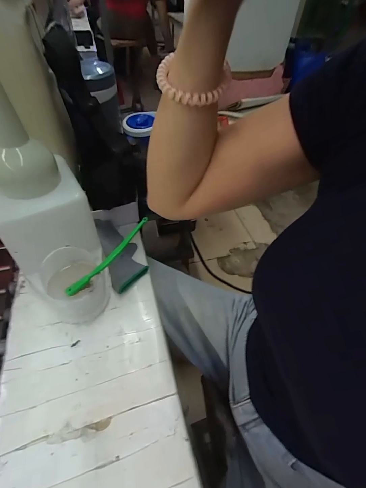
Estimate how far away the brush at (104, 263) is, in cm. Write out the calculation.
Edges: (66, 294), (148, 219)
Actual span across the view: about 17.8 cm
Span in pixels = sqrt((148 - 66)^2 + (294 - 219)^2) = 111 px
Focal length: about 270 px
Depth = focal length * actual span / span in pixels = 270 * 17.8 / 111 = 43.3 cm
